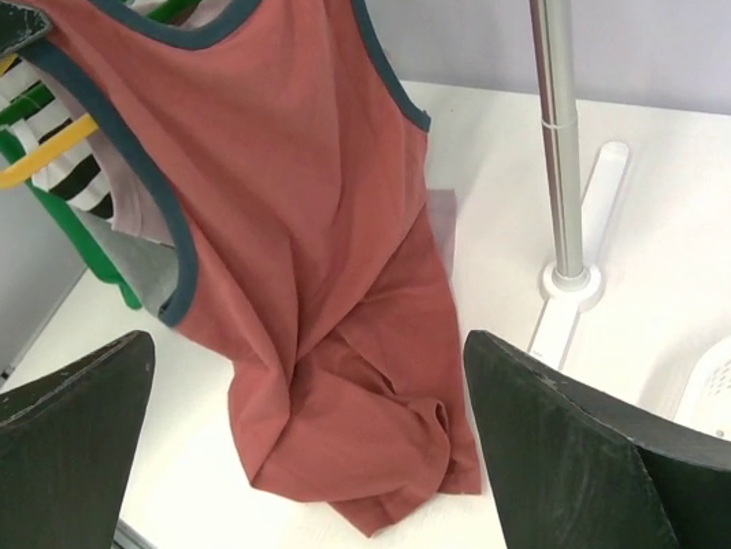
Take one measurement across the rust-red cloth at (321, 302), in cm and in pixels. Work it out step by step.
Physical span: about 44.9 cm
Endpoints: (200, 26), (413, 510)
Apparent span = sqrt((413 - 200)^2 + (510 - 26)^2) = 529 px
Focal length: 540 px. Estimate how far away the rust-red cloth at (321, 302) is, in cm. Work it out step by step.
Depth = focal length * physical span / apparent span = 540 * 44.9 / 529 = 45.8 cm
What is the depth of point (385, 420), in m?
0.523
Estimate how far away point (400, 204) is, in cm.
54.2
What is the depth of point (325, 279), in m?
0.555
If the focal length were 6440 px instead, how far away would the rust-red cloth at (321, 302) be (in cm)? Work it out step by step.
Depth = focal length * physical span / apparent span = 6440 * 44.9 / 529 = 546.6 cm
